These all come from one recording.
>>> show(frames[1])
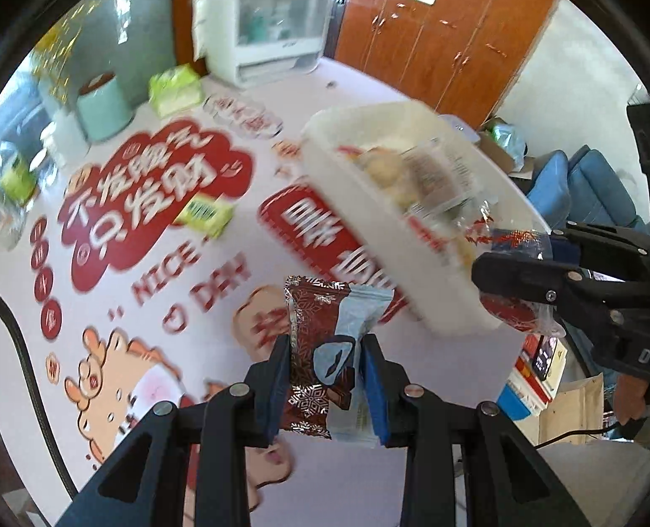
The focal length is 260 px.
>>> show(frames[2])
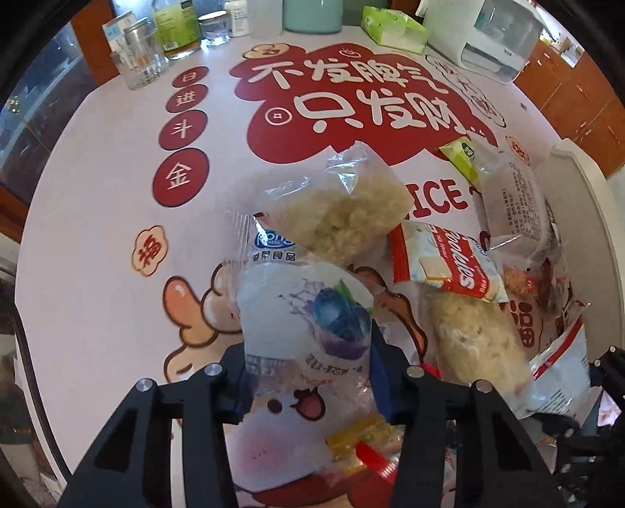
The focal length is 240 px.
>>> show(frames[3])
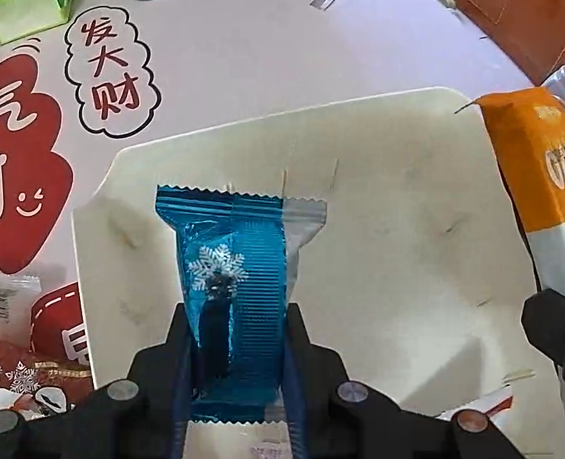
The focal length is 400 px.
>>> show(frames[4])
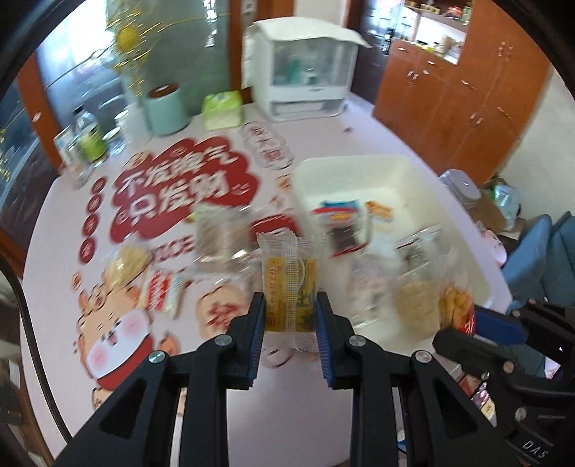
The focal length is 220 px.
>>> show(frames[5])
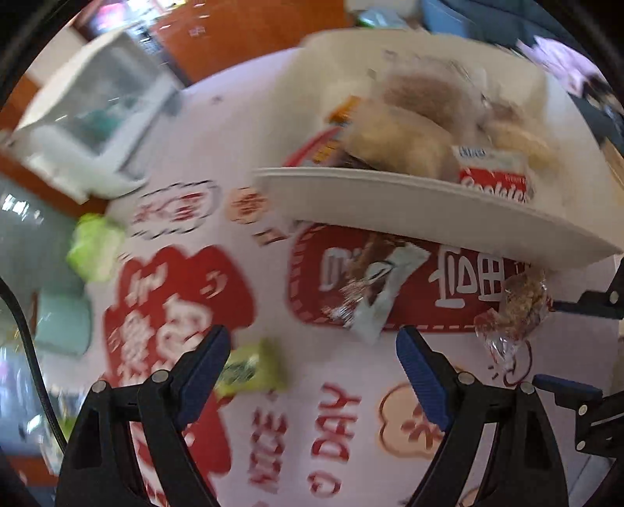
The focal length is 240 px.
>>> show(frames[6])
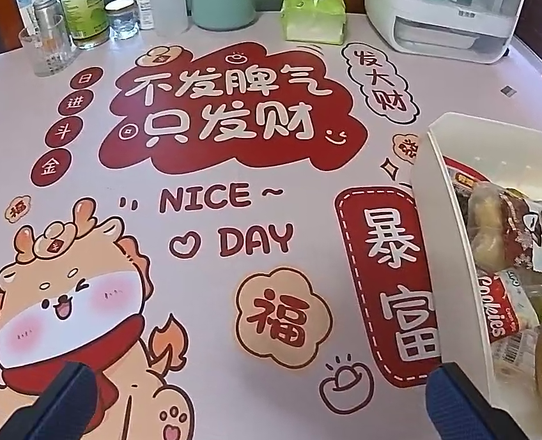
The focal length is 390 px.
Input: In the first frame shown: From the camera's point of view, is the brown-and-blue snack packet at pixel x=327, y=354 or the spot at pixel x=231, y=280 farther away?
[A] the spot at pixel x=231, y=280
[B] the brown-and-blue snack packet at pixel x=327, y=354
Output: [A] the spot at pixel x=231, y=280
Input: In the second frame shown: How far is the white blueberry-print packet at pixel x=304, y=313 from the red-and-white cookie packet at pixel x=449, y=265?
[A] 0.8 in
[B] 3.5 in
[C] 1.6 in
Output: [B] 3.5 in
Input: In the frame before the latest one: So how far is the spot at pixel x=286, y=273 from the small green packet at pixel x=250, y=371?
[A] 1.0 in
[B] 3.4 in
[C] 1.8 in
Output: [B] 3.4 in
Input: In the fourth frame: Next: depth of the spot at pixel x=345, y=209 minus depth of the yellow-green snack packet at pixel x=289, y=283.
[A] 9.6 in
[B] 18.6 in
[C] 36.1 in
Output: [A] 9.6 in
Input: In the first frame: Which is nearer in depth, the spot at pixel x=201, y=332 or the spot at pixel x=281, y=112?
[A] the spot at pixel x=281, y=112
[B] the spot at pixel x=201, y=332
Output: [B] the spot at pixel x=201, y=332
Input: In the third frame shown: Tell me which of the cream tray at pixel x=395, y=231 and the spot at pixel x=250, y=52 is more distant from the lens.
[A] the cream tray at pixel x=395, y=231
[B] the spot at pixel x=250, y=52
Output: [B] the spot at pixel x=250, y=52
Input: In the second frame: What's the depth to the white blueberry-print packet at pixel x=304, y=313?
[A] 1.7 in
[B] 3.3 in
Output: [B] 3.3 in
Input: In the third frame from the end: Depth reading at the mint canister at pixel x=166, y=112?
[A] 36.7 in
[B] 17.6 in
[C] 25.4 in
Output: [B] 17.6 in
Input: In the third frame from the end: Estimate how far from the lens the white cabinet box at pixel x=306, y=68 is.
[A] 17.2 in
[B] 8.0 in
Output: [A] 17.2 in
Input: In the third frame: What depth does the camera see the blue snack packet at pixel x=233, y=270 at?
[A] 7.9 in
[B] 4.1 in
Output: [B] 4.1 in
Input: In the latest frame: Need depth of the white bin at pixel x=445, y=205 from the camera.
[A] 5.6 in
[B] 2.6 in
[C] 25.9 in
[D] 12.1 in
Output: [D] 12.1 in
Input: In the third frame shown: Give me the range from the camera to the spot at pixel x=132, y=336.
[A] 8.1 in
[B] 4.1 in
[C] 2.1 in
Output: [A] 8.1 in
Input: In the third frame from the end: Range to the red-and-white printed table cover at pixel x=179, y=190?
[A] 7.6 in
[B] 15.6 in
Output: [B] 15.6 in
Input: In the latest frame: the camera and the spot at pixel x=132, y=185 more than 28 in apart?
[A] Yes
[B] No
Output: [B] No
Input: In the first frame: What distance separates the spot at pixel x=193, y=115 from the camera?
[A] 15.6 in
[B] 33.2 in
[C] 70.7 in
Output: [A] 15.6 in
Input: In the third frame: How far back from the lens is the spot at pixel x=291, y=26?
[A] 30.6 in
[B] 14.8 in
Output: [B] 14.8 in
